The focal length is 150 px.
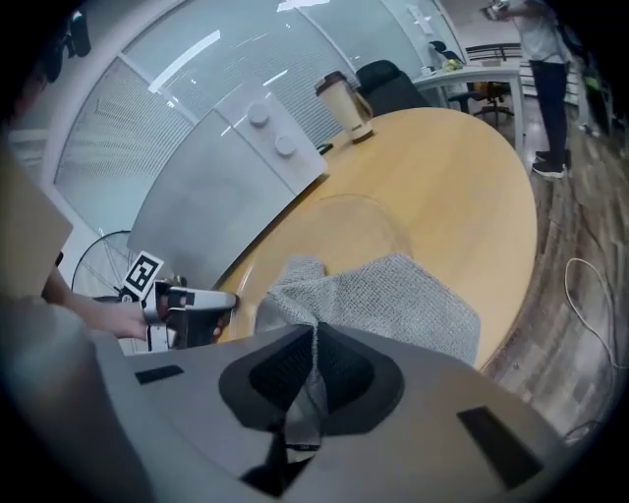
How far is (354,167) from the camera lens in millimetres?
271

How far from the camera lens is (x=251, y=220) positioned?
0.992 feet

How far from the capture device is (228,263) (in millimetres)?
328

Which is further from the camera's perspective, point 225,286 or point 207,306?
point 225,286

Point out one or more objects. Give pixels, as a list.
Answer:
- plate (349, 221)
- cloth (382, 301)

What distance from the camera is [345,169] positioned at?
29.1cm

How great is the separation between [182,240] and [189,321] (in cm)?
18.4

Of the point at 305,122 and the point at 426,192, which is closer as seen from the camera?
the point at 426,192

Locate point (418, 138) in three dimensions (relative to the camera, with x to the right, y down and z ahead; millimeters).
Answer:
(186, -206, 199)

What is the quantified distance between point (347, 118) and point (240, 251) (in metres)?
0.429

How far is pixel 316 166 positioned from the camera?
0.960ft

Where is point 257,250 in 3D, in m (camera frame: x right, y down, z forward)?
(-0.134, -0.001, 0.324)

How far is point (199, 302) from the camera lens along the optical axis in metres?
0.179

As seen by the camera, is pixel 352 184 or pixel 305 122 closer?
pixel 352 184

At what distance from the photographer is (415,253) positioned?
0.109 metres

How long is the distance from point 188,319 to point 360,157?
441mm

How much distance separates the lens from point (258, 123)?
0.688 feet

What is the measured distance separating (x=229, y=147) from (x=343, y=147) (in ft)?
1.096
